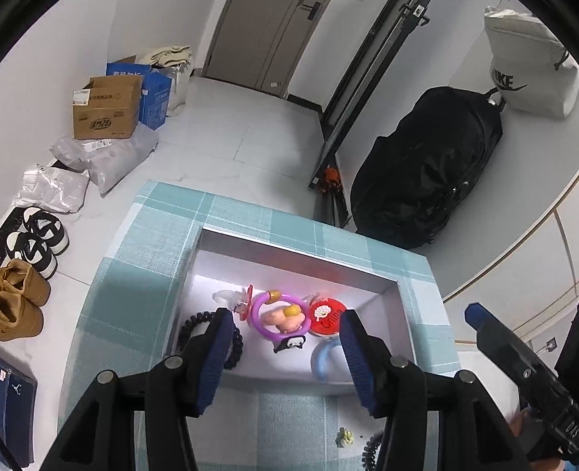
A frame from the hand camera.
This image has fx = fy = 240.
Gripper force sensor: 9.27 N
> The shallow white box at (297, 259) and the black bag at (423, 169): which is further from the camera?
My answer is the black bag.
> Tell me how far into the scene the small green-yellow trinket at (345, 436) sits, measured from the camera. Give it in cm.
14.5 cm.
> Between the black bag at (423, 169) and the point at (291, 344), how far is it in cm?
Roughly 41.8 cm in a straight line.
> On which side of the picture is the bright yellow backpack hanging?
The backpack is black; it hangs on the right.
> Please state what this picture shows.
The picture shows a white bin containing small colourful trinkets on a table, with dark gripper fingers in the foreground and a room behind.
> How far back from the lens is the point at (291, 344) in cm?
Maybe 17.9 cm.
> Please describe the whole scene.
A white bin holding several small, colourful items stands on a table with a pale, striped covering, and dark gripper fingers extend over it. Behind the table is a white tiled floor with a cardboard box, a blue box, plastic bags and shoes. A backpack hangs on the right, and a closed door is visible at the back.
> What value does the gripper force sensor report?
The gripper force sensor reports 9.27 N.
